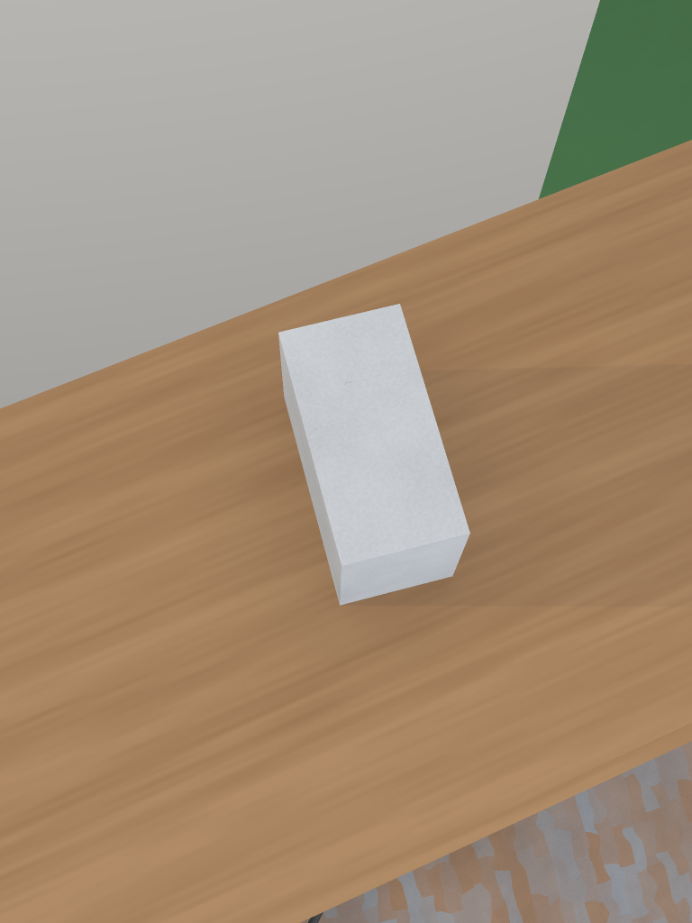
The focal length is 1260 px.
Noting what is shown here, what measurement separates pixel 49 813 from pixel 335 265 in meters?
1.174

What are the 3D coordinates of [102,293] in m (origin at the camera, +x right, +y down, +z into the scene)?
(-0.266, -0.183, 1.380)

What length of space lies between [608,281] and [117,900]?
0.211 m

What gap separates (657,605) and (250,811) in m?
0.117

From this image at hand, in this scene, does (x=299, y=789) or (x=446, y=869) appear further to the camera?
(x=446, y=869)

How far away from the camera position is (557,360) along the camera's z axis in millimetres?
352

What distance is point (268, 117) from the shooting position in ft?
3.738

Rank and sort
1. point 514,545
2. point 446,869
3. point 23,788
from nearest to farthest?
point 23,788 < point 514,545 < point 446,869

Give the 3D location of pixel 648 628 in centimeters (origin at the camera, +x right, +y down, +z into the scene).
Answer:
(7.9, 4.3, 32.9)

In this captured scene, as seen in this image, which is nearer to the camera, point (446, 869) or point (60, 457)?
point (60, 457)

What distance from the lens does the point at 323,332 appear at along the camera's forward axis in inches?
12.09

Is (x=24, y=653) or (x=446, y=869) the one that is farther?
(x=446, y=869)

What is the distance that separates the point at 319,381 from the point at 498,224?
9.4 centimetres

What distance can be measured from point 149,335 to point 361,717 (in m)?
1.228

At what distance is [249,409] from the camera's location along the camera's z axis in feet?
1.137

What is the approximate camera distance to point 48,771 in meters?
0.315

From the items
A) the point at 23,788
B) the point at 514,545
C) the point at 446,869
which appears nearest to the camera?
the point at 23,788

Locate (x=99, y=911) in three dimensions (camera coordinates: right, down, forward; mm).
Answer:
(-59, 109, 305)

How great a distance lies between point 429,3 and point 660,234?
742mm

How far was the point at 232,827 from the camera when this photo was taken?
12.27 inches

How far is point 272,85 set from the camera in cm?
109.5

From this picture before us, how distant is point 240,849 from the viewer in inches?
12.21

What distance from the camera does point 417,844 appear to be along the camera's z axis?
311 millimetres
